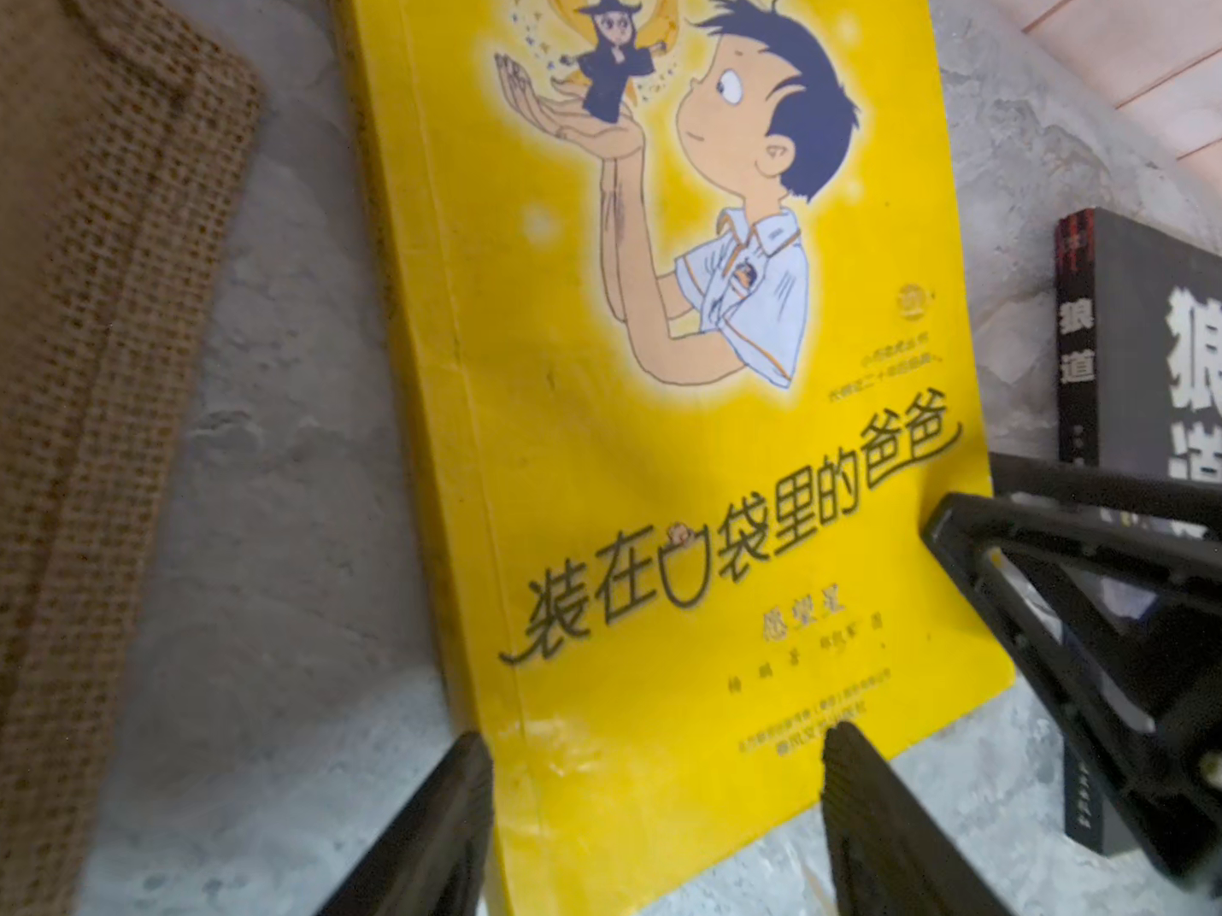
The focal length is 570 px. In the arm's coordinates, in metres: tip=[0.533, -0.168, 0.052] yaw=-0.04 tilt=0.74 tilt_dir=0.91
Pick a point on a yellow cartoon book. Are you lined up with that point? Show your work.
Yellow cartoon book: pixel (647, 85)
Where the gripper would land if lowered straight down: (606, 704)
Offset right in the picture ≈ 0.005 m
Offset up in the picture ≈ 0.121 m
Picture right, in the arm's axes = (cos(yaw), sin(yaw)) = (cos(-0.04), sin(-0.04)) = (0.999, -0.040)
Picture up, in the arm's axes = (-sin(yaw), cos(yaw)) = (0.040, 0.999)
Move = offset right × picture right + offset up × picture up = 0.005 × (0.999, -0.040) + 0.121 × (0.040, 0.999) = (0.010, 0.121) m
Target = tip + move = (0.533, -0.168) + (0.010, 0.121) = (0.543, -0.047) m
Distance to move = √(0.010² + 0.121²) = 0.121 m
Lined up (within 0.02 m)? 0.121 ≥ 0.02, so no
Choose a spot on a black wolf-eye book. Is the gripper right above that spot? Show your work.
Black wolf-eye book: pixel (1171, 323)
Where the gripper would land if lowered straight down: (606, 704)
Offset right in the picture ≈ 0.225 m
Offset up in the picture ≈ 0.099 m
Picture right, in the arm's axes = (cos(yaw), sin(yaw)) = (cos(-0.04), sin(-0.04)) = (0.999, -0.040)
Picture up, in the arm's axes = (-sin(yaw), cos(yaw)) = (0.040, 0.999)
Move = offset right × picture right + offset up × picture up = 0.225 × (0.999, -0.040) + 0.099 × (0.040, 0.999) = (0.229, 0.090) m
Target = tip + move = (0.533, -0.168) + (0.229, 0.090) = (0.762, -0.078) m
Distance to move = √(0.229² + 0.090²) = 0.246 m
Lined up (within 0.02 m)? 0.246 ≥ 0.02, so no
